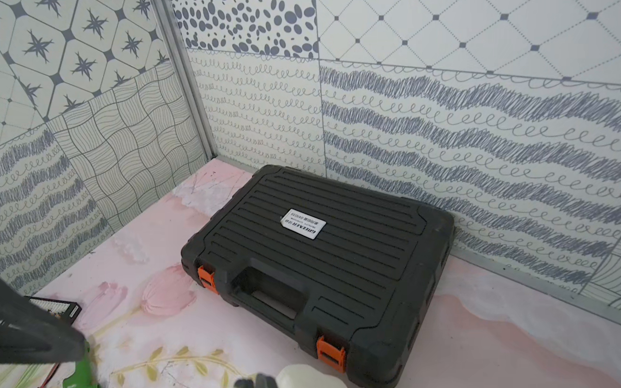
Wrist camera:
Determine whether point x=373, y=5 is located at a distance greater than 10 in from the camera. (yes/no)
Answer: Yes.
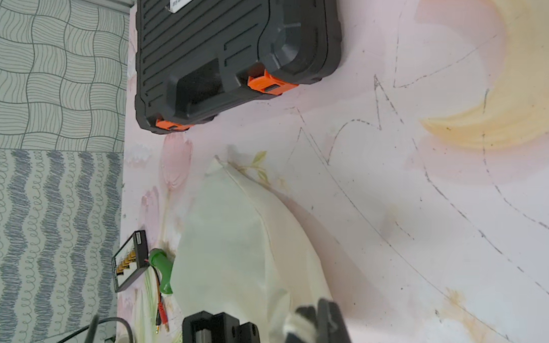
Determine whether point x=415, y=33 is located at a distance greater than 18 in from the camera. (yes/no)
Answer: No.
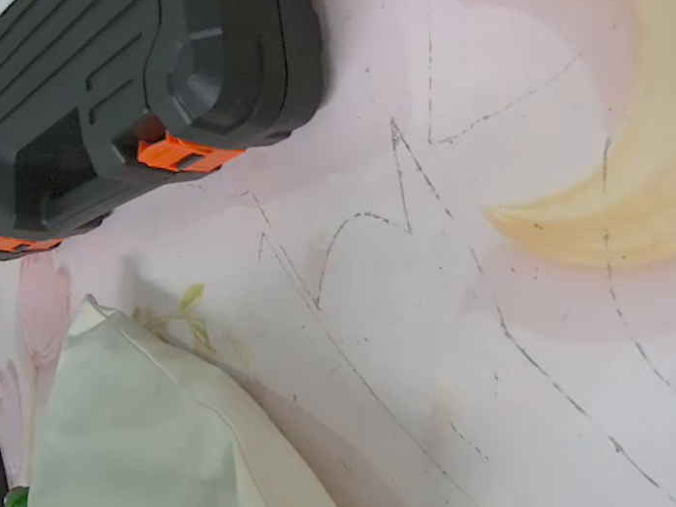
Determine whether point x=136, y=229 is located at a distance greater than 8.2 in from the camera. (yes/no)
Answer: Yes.
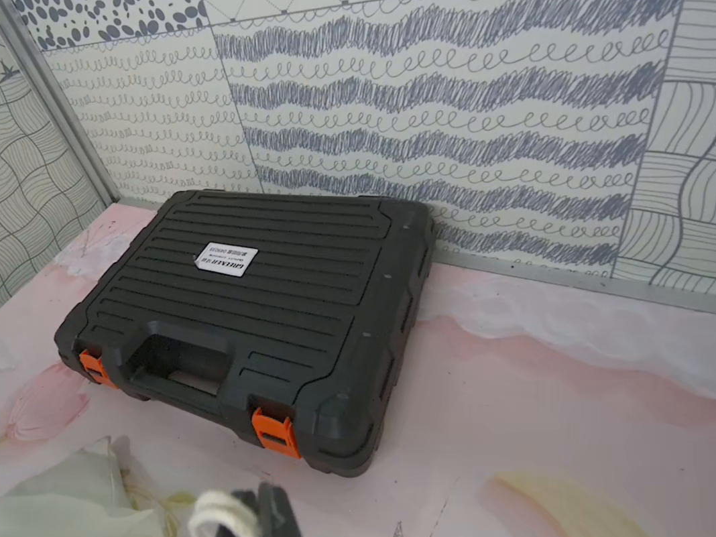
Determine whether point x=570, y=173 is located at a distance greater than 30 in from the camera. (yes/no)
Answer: No.
